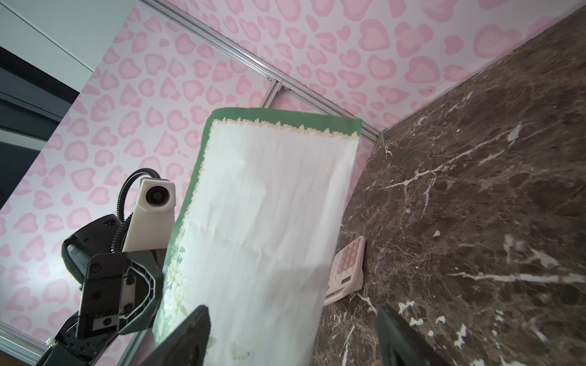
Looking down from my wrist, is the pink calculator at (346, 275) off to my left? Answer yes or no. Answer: no
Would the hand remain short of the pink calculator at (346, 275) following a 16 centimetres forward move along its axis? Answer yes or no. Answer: yes
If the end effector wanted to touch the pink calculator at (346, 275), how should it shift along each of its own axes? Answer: 11.2 centimetres to the right, 24.4 centimetres down, 22.1 centimetres forward
